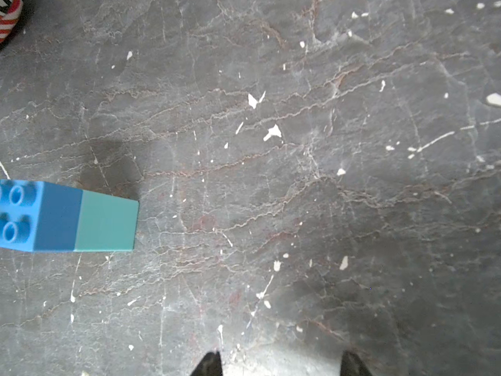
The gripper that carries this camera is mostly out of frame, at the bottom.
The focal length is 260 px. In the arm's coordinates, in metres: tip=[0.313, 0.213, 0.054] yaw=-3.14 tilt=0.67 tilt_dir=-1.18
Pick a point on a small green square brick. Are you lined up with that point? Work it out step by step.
Small green square brick: at (107, 222)
Where the gripper would land if lowered straight down: (308, 332)
Error right in the image ≈ -0.116 m
Error up in the image ≈ 0.054 m
Image right, in the arm's axes = (cos(yaw), sin(yaw)) = (cos(-3.14), sin(-3.14)) = (-1.000, -0.002)
Image up, in the arm's axes = (-sin(yaw), cos(yaw)) = (0.002, -1.000)
Move = error right × image right + error up × image up = -0.116 × (-1.000, -0.002) + 0.054 × (0.002, -1.000) = (0.116, -0.054) m
Target = tip + move = (0.313, 0.213) + (0.116, -0.054) = (0.429, 0.159) m
Distance to move = √(0.116² + (-0.054)²) = 0.128 m
Lined up (within 0.02 m)? 0.128 ≥ 0.02, so no
